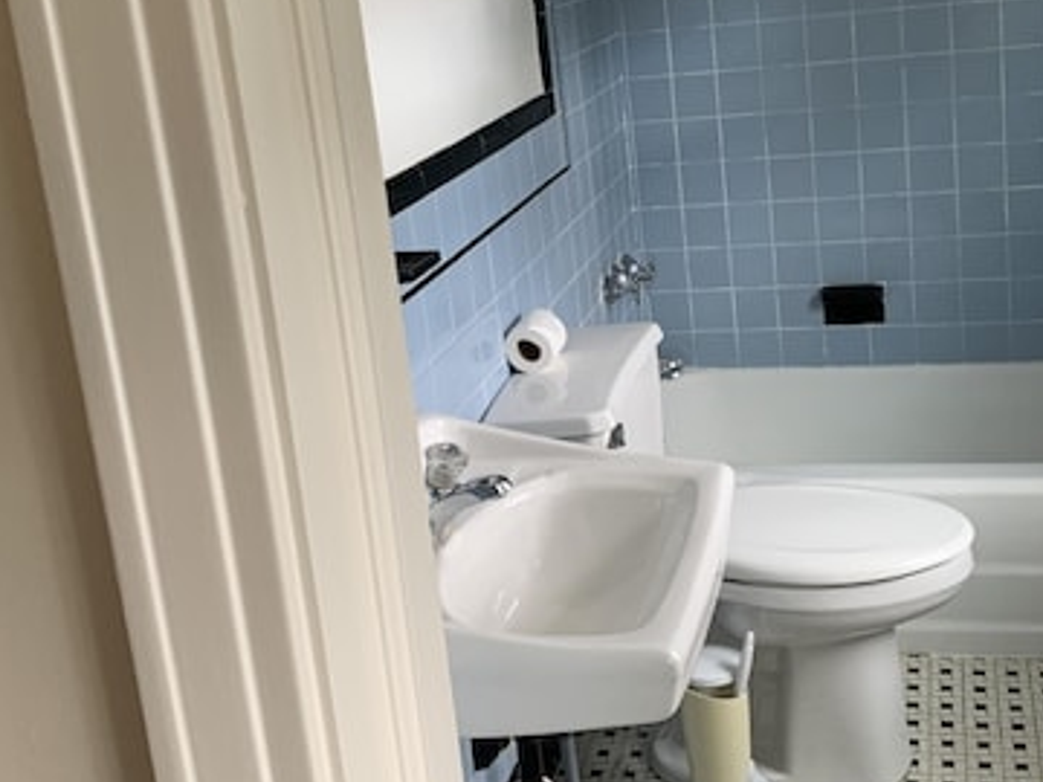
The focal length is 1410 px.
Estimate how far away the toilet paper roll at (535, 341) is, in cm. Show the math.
Edges: (535, 308), (535, 373)
True size ≈ 11.4 cm
Size in pixels = 373 − 308 = 65 px
Distance = focal length × true size / size in pixels = 1410 × 11.4 / 65 = 247.3 cm
